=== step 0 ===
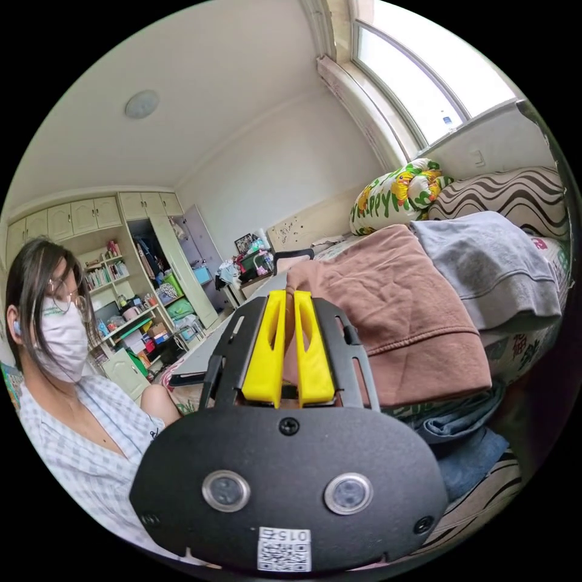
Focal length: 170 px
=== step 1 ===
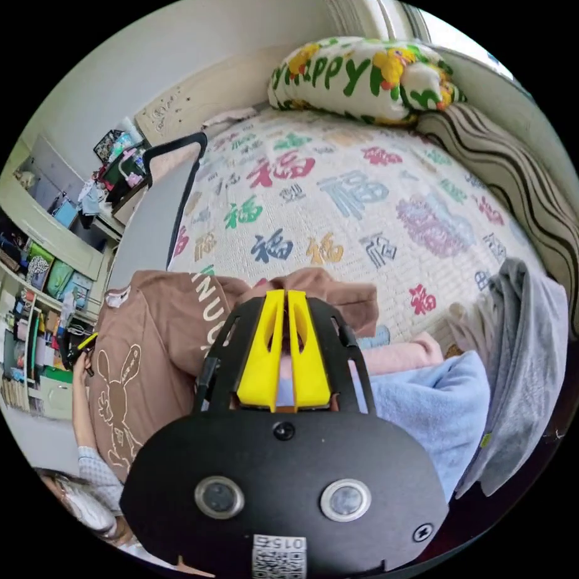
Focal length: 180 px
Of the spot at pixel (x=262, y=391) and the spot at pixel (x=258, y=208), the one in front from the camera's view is the spot at pixel (x=262, y=391).
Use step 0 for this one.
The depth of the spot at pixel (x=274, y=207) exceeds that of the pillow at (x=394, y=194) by 1.4 m.
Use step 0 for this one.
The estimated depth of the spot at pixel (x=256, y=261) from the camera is 2.3 m.
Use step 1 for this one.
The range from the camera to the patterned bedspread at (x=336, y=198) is 0.3 m.
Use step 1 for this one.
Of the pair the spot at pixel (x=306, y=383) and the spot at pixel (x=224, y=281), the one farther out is the spot at pixel (x=224, y=281).
